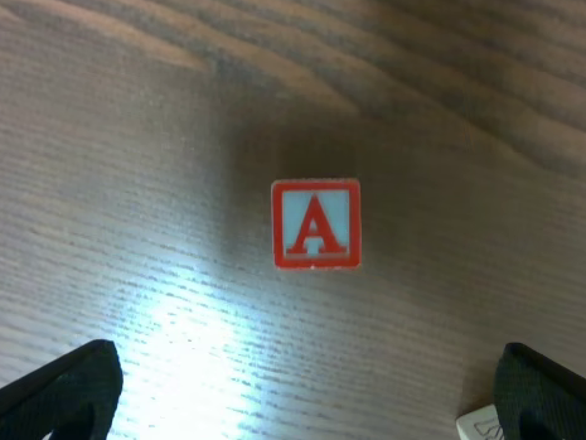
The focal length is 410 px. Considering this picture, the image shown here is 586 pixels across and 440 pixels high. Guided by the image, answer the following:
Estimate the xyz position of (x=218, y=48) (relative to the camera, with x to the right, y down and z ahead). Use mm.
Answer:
(-29, -68, 161)

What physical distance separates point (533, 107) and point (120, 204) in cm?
17.4

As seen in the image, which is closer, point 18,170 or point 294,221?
point 294,221

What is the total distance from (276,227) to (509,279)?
106mm

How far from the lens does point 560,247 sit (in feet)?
0.560

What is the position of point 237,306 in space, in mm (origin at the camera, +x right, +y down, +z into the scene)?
(-23, 36, 170)

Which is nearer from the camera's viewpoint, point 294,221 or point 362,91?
point 294,221

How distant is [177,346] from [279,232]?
0.239 ft

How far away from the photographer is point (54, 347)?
0.170 m

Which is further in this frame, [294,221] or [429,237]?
[429,237]

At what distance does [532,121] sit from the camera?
16.6 cm

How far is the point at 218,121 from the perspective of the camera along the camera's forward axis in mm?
164

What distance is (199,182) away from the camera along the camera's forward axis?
0.165m

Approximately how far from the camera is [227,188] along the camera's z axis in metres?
0.166

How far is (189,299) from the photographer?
0.169 m

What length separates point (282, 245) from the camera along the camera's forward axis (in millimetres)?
138

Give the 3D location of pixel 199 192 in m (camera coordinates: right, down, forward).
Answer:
(-0.037, -0.011, 0.166)

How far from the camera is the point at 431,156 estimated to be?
16.6 centimetres

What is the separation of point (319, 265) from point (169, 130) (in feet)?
0.266

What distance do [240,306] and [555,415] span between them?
0.120 m

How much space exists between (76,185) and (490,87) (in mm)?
172
